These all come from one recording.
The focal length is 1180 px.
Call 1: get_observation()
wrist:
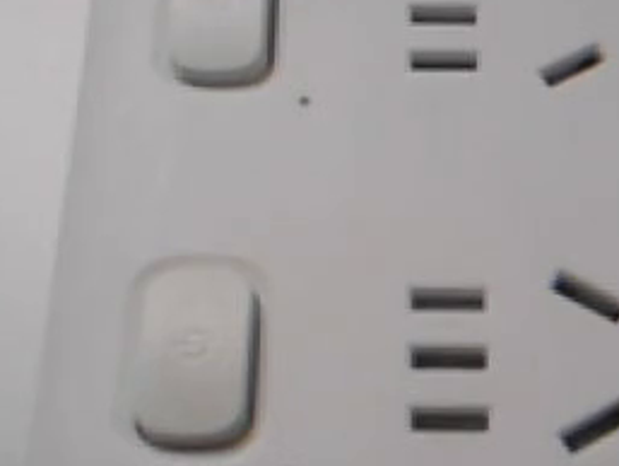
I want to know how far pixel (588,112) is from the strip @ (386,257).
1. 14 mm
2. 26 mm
2
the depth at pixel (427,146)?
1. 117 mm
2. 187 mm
1
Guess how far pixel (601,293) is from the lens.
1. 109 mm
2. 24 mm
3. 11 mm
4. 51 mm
1
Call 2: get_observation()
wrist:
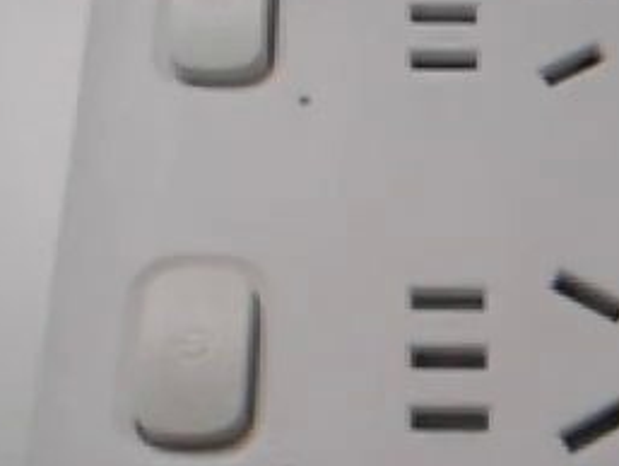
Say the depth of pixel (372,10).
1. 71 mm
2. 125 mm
2
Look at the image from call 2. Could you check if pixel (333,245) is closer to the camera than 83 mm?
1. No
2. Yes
1
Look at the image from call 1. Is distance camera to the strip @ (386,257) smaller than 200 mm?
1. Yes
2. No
1
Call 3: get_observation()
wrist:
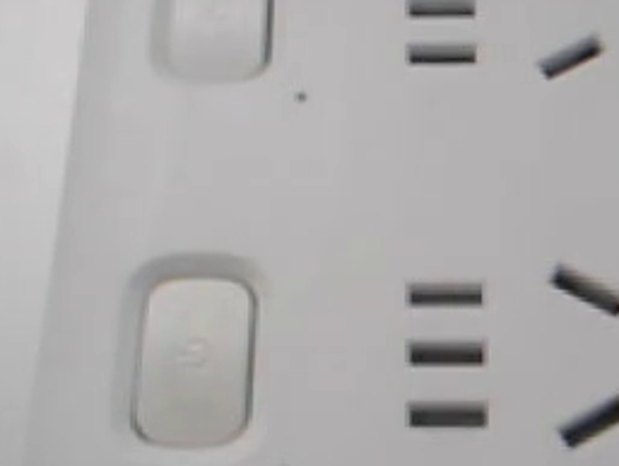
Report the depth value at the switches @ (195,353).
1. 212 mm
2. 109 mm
2
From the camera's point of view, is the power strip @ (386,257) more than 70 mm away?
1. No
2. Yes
2
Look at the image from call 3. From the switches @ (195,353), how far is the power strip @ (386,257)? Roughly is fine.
20 mm
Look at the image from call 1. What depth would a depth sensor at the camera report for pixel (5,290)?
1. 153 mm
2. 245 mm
1
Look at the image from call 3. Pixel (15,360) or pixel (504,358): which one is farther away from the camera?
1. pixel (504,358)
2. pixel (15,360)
2
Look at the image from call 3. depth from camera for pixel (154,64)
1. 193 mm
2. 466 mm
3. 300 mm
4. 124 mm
4
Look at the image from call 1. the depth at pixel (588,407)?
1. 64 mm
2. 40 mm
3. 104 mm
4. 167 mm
3
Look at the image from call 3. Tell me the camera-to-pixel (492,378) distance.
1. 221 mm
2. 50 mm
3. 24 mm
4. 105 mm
4
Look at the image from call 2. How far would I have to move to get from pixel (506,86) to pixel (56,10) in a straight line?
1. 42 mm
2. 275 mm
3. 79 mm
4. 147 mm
3
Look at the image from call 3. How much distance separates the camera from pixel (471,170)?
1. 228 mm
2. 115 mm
2
